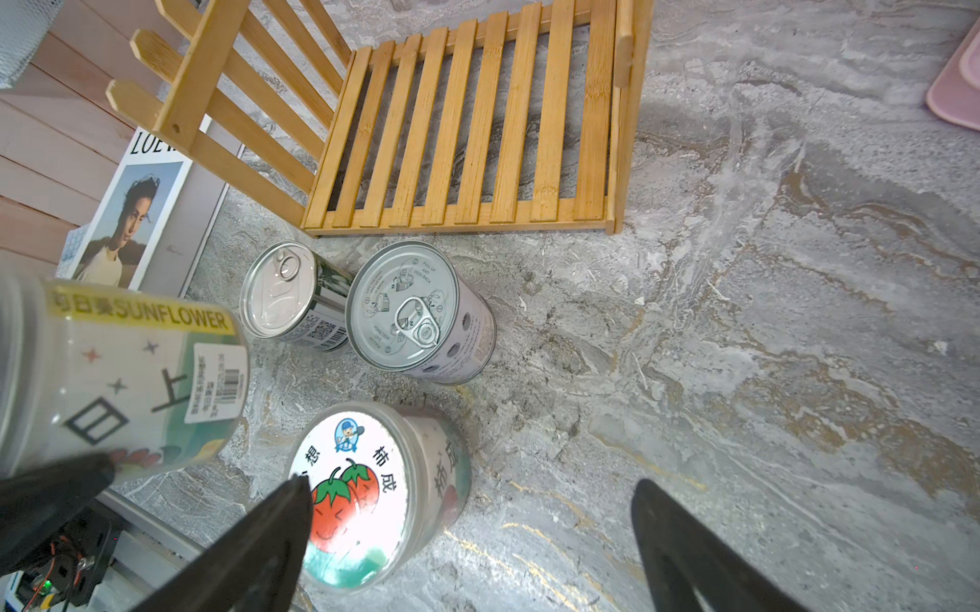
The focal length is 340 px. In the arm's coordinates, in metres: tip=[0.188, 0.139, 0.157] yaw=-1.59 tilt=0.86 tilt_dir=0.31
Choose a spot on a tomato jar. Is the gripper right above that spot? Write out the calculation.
Tomato jar: pixel (383, 460)
Going straight down, the gripper lands at: (548, 458)
Error right in the picture ≈ -0.069 m
Error up in the picture ≈ 0.003 m
Picture right, in the arm's axes = (cos(yaw), sin(yaw)) = (cos(-1.59), sin(-1.59)) = (-0.019, -1.000)
Picture up, in the arm's axes = (-sin(yaw), cos(yaw)) = (1.000, -0.019)
Move = error right × picture right + error up × picture up = -0.069 × (-0.019, -1.000) + 0.003 × (1.000, -0.019) = (0.004, 0.069) m
Target = tip + move = (0.188, 0.139) + (0.004, 0.069) = (0.192, 0.208) m
Length of the move = √(0.004² + 0.069²) = 0.069 m
Lined up (within 0.02 m)? 0.069 ≥ 0.02, so no
